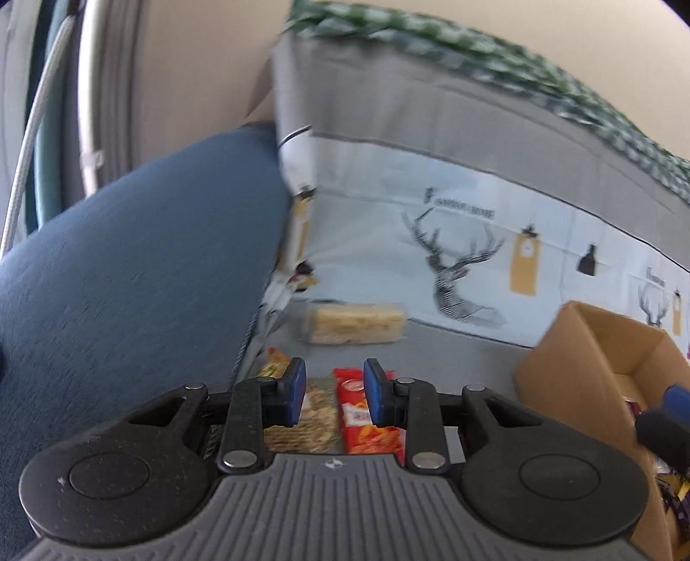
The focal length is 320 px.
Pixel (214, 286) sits 213 mm from the camera.
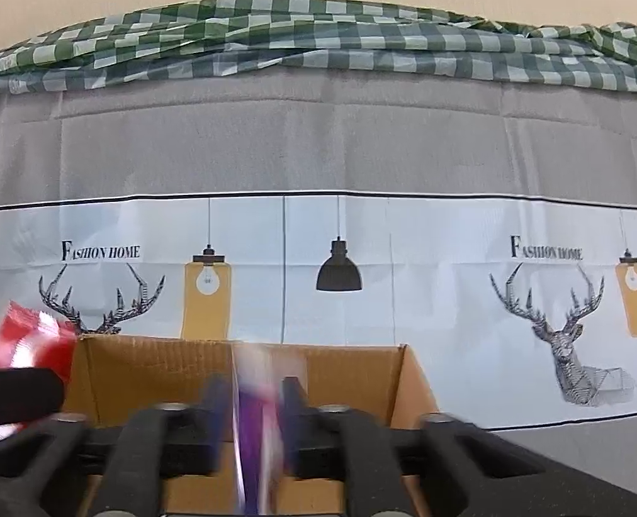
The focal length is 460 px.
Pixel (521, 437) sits 447 mm from the camera.
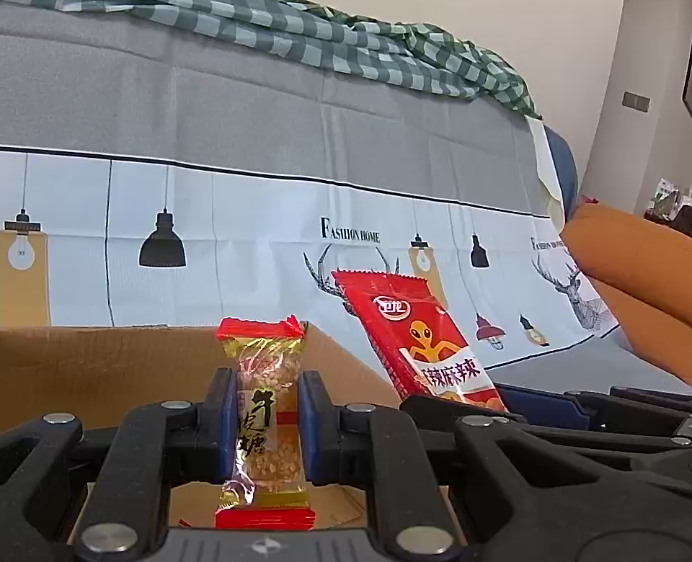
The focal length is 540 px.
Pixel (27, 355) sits 311 mm from the camera.
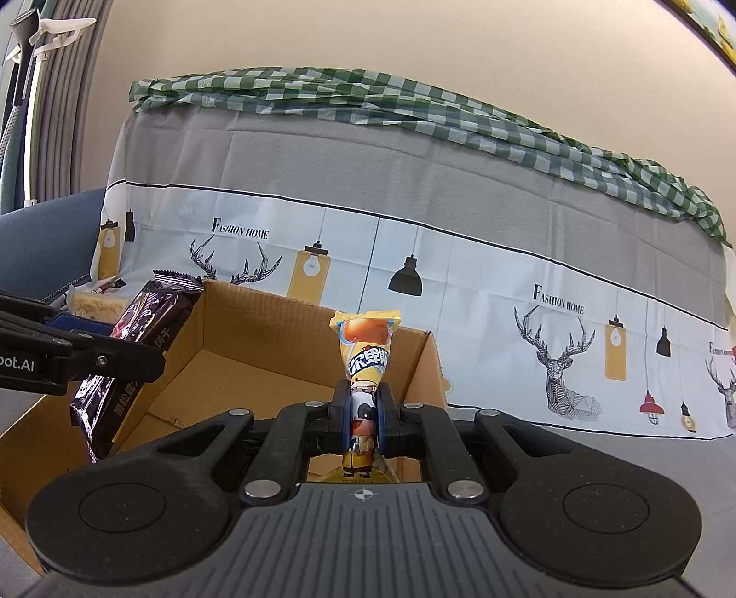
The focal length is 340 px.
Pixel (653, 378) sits 528 mm from the camera.
